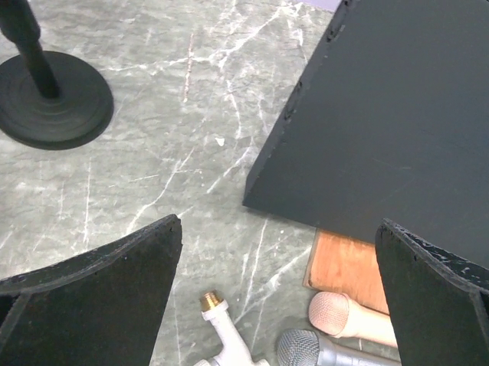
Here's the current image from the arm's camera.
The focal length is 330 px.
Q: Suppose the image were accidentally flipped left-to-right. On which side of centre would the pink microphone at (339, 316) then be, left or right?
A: left
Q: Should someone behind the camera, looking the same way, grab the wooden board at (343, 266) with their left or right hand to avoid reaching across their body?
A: right
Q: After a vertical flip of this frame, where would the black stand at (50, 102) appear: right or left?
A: left
